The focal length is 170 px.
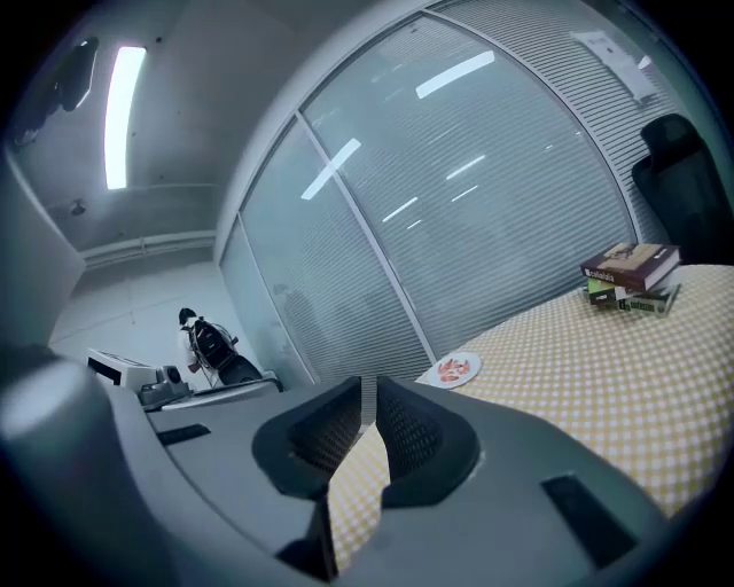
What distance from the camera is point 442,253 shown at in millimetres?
673

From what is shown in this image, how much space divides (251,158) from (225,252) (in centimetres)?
120.5

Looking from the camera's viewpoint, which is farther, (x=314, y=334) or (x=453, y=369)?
(x=314, y=334)

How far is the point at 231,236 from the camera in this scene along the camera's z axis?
162.6 centimetres

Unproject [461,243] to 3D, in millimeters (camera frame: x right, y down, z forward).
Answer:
(372, -189, 624)

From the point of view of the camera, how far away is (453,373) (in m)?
0.41

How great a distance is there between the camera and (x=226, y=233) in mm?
1646

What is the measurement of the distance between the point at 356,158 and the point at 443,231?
0.56 m

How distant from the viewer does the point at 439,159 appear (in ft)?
1.88

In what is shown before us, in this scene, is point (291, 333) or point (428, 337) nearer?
point (428, 337)

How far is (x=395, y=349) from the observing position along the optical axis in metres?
0.90

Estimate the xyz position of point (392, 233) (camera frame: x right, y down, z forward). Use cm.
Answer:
(11.5, -26.4, 75.9)

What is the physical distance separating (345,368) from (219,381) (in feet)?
3.80

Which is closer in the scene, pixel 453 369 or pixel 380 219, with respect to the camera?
pixel 453 369

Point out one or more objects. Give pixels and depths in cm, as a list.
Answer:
- plate [457, 368]: 42.3 cm

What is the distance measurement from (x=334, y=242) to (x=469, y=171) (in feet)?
2.39

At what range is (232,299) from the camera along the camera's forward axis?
1.95 m

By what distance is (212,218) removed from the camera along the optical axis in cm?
180.4
